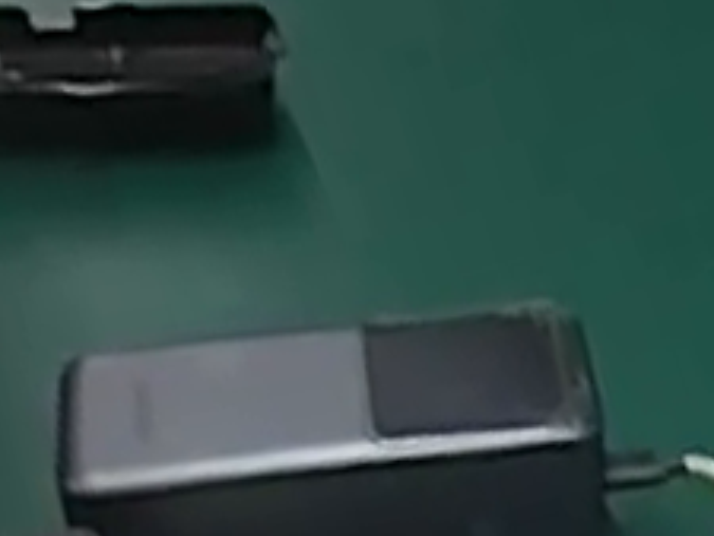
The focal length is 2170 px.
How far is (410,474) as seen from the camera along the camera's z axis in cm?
51.1

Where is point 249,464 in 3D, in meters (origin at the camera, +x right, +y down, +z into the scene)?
(-0.025, 0.046, 0.507)

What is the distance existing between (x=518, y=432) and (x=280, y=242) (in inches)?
7.10

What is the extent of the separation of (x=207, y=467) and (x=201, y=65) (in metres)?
0.227

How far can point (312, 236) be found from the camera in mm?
674

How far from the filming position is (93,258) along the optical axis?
68.4cm

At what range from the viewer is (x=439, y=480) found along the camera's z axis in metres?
0.512

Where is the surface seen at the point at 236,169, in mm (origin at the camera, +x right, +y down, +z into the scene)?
(-38, -31, 692)

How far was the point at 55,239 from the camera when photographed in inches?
27.20

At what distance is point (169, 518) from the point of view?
1.663ft

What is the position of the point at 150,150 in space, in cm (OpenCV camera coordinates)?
(-6.5, -3.7, 69.8)

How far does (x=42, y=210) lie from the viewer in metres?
0.698

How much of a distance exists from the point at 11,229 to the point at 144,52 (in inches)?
2.77

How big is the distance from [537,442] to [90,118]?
0.242 metres

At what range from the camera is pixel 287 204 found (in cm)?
68.4

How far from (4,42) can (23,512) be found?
0.242 metres

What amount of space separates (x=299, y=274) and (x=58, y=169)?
3.67 inches

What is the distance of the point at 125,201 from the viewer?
27.31 inches
